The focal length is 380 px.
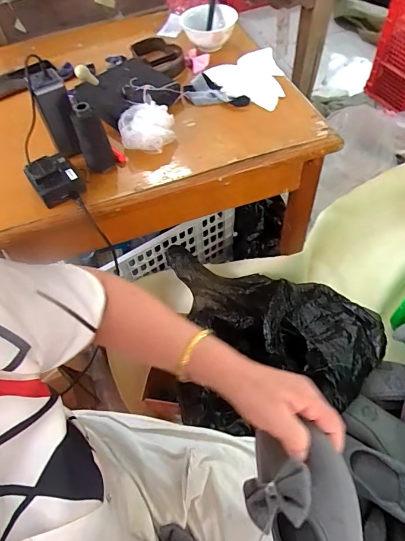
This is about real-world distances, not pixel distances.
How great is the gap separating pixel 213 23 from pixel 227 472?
0.852 metres

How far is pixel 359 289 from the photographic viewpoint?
1.109 meters

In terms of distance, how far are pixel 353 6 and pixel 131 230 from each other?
1948mm

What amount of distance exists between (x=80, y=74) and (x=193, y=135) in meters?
0.247

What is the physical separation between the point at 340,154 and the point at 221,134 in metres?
0.801

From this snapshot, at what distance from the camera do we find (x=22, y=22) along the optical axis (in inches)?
37.20

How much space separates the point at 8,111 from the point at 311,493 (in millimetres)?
878

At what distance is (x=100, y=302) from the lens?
15.55 inches

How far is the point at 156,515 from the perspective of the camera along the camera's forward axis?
483mm

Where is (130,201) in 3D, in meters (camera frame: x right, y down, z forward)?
(-0.118, -0.112, 0.617)

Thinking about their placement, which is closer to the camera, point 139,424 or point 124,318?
point 124,318

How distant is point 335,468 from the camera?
0.345m

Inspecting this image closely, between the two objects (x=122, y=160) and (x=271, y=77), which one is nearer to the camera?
(x=122, y=160)

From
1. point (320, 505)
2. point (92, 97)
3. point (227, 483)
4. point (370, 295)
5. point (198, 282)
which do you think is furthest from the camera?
point (370, 295)

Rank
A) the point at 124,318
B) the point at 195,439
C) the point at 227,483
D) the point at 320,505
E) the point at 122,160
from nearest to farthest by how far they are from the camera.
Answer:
the point at 320,505 < the point at 124,318 < the point at 227,483 < the point at 195,439 < the point at 122,160

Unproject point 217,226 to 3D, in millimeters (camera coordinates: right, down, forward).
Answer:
(41, -125, 1070)

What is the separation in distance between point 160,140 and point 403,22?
129.8 centimetres

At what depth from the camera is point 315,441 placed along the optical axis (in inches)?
14.11

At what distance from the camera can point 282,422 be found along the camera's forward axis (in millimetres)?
344

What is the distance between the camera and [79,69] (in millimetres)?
703

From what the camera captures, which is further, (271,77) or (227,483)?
(271,77)

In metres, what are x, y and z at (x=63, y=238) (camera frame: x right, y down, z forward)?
(-0.239, -0.056, 0.652)

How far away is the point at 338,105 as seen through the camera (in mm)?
1598
